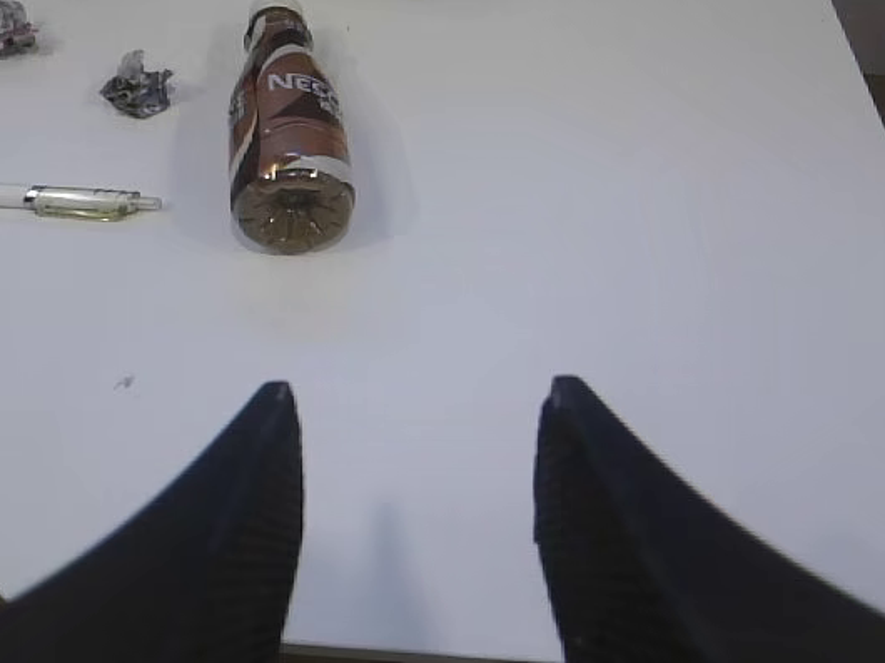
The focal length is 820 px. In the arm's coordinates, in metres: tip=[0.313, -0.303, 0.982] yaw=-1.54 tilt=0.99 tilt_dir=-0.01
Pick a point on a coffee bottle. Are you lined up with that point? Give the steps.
Coffee bottle: at (293, 187)
Going straight down, the gripper lands at: (379, 612)
Offset right in the image ~ -0.041 m
Offset up in the image ~ 0.169 m
Image right, in the arm's axes = (cos(yaw), sin(yaw)) = (cos(-1.54), sin(-1.54)) = (0.031, -1.000)
Image up, in the arm's axes = (-sin(yaw), cos(yaw)) = (1.000, 0.031)
Move = offset right * image right + offset up * image up = -0.041 * (0.031, -1.000) + 0.169 * (1.000, 0.031) = (0.168, 0.046) m
New position = tip + move = (0.313, -0.303) + (0.168, 0.046) = (0.481, -0.257) m
Length of the move = sqrt(0.168**2 + 0.046**2) = 0.174 m
Lined up (within 0.02 m)? 0.174 >= 0.02, so no
